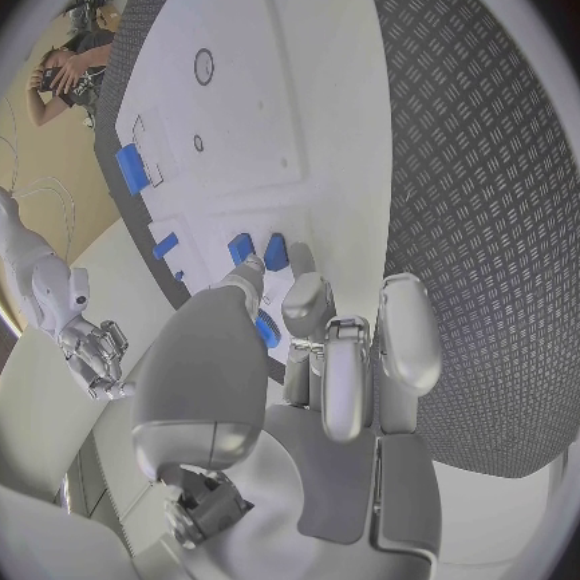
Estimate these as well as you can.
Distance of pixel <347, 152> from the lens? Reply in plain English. Looking through the camera, pixel <347, 152> is about 86 millimetres away.
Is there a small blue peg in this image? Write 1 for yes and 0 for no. 1
